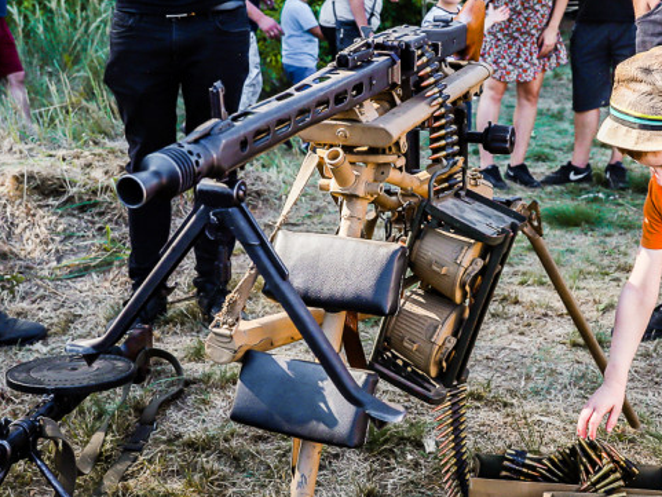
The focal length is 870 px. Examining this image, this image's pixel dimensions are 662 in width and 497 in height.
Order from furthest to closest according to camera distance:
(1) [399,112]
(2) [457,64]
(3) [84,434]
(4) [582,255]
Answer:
1. (4) [582,255]
2. (3) [84,434]
3. (2) [457,64]
4. (1) [399,112]

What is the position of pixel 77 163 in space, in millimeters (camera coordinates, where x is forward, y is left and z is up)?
(5405, 1522, 515)

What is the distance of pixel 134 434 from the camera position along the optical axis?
9.43ft

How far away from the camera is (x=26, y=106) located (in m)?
6.14

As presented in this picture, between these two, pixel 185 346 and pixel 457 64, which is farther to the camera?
pixel 185 346

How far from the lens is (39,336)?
3800mm

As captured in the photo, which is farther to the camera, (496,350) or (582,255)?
(582,255)

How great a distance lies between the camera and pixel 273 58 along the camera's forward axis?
8.88 metres

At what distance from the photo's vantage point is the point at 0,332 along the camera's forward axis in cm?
379

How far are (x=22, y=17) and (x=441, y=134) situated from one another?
774cm

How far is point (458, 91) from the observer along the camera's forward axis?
85.5 inches

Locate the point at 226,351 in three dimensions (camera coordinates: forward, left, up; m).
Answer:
(1.80, 0.21, -0.21)

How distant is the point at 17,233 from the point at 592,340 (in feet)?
10.8

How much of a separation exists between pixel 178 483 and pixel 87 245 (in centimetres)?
236

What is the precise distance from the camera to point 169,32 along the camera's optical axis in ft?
11.9

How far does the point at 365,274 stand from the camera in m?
1.76

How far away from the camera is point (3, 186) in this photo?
508 centimetres

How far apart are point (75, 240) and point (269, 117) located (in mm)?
3624

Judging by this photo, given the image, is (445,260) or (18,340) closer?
(445,260)

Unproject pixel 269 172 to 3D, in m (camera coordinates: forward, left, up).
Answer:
(5.96, 0.41, 0.51)

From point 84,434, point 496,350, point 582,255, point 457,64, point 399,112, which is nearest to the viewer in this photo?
point 399,112

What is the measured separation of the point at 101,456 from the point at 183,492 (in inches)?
14.3

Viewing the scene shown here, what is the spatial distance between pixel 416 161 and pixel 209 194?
1045mm
